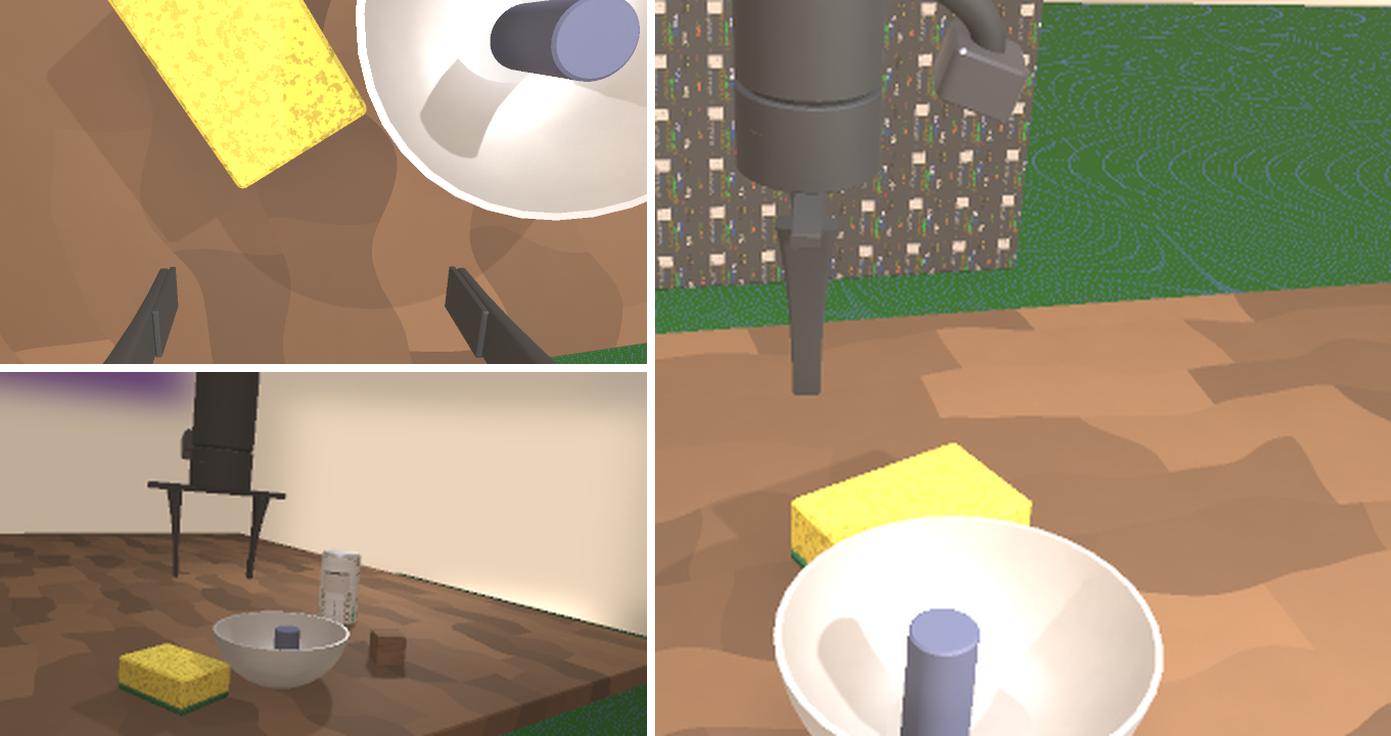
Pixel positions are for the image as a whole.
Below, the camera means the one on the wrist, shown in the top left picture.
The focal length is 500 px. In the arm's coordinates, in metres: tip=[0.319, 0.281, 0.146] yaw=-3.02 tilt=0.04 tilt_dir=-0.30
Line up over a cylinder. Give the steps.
Cylinder: pixel (568, 37)
Spot straight below the gripper: (300, 157)
Gap right in the picture ≈ 0.092 m
Gap up in the picture ≈ 0.059 m
Picture right, in the arm's axes = (cos(yaw), sin(yaw)) = (cos(-3.02), sin(-3.02)) = (-0.993, -0.121)
Picture up, in the arm's axes = (-sin(yaw), cos(yaw)) = (0.121, -0.993)
Move = gap right * picture right + gap up * picture up = 0.092 * (-0.993, -0.121) + 0.059 * (0.121, -0.993) = (-0.084, -0.070) m
Target = tip + move = (0.319, 0.281) + (-0.084, -0.070) = (0.235, 0.211) m
Distance to move = sqrt((-0.084)^2 + (-0.070)^2) = 0.109 m
Already lined up (within 0.02 m)? 0.109 >= 0.02, so no
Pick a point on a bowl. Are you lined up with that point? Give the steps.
Bowl: pixel (520, 116)
Spot straight below the gripper: (300, 157)
Gap right in the picture ≈ 0.104 m
Gap up in the picture ≈ 0.024 m
Picture right, in the arm's axes = (cos(yaw), sin(yaw)) = (cos(-3.02), sin(-3.02)) = (-0.993, -0.121)
Picture up, in the arm's axes = (-sin(yaw), cos(yaw)) = (0.121, -0.993)
Move = gap right * picture right + gap up * picture up = 0.104 * (-0.993, -0.121) + 0.024 * (0.121, -0.993) = (-0.100, -0.036) m
Target = tip + move = (0.319, 0.281) + (-0.100, -0.036) = (0.219, 0.245) m
Distance to move = sqrt((-0.100)^2 + (-0.036)^2) = 0.106 m
Lined up (within 0.02 m)? 0.106 >= 0.02, so no
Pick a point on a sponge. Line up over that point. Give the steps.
Sponge: pixel (236, 51)
Spot straight below the gripper: (300, 157)
Gap right in the picture ≈ -0.028 m
Gap up in the picture ≈ 0.055 m
Picture right, in the arm's axes = (cos(yaw), sin(yaw)) = (cos(-3.02), sin(-3.02)) = (-0.993, -0.121)
Picture up, in the arm's axes = (-sin(yaw), cos(yaw)) = (0.121, -0.993)
Move = gap right * picture right + gap up * picture up = -0.028 * (-0.993, -0.121) + 0.055 * (0.121, -0.993) = (0.034, -0.051) m
Target = tip + move = (0.319, 0.281) + (0.034, -0.051) = (0.353, 0.230) m
Distance to move = sqrt(0.034^2 + (-0.051)^2) = 0.061 m
Already lined up (within 0.02 m)? 0.061 >= 0.02, so no
